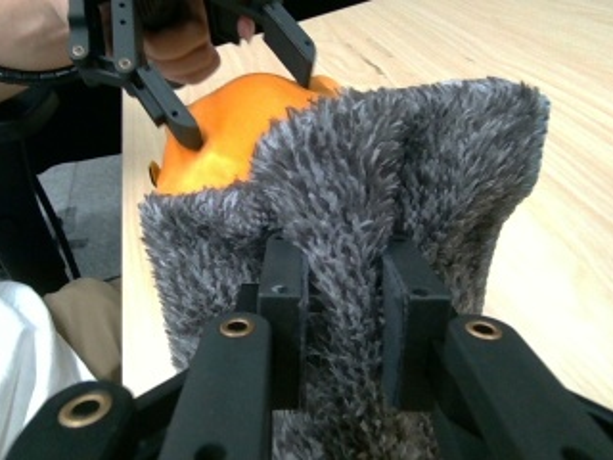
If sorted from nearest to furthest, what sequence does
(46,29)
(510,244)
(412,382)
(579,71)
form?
(412,382), (510,244), (46,29), (579,71)

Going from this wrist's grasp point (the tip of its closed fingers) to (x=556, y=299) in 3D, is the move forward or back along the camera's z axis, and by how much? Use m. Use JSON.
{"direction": "forward", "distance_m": 0.105}

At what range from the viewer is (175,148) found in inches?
8.00

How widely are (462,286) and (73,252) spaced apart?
145.9cm

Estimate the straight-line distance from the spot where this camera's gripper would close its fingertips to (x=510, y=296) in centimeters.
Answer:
15.3

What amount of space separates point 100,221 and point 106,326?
1.21 metres

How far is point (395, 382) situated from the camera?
3.17 inches

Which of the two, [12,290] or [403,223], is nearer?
[403,223]

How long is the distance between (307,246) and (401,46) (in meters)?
0.42

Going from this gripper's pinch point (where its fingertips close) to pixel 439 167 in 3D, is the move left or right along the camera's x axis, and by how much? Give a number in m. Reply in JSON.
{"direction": "right", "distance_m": 0.023}

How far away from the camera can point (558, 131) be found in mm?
312

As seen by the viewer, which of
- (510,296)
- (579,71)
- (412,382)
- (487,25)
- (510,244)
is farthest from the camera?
(487,25)

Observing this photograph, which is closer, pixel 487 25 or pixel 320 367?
pixel 320 367

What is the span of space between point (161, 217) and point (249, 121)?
10.8 cm

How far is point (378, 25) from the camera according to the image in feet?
1.65

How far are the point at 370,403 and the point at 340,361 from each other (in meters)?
0.01

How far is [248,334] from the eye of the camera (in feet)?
0.22

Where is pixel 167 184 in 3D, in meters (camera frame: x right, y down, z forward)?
(-0.066, -0.021, 0.194)

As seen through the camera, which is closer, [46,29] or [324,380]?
[324,380]

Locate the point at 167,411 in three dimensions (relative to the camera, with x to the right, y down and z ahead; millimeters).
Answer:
(-23, 31, 69)

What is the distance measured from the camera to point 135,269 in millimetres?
280

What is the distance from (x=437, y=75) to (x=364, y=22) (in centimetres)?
17.3

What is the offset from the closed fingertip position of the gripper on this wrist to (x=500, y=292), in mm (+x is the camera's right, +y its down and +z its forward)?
(99, 25, 113)

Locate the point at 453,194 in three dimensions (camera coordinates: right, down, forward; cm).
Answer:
(3.3, -0.8, 9.4)

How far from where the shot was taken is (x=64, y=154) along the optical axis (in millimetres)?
1356

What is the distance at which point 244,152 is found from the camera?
178mm

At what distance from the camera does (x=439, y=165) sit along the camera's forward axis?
0.09 meters
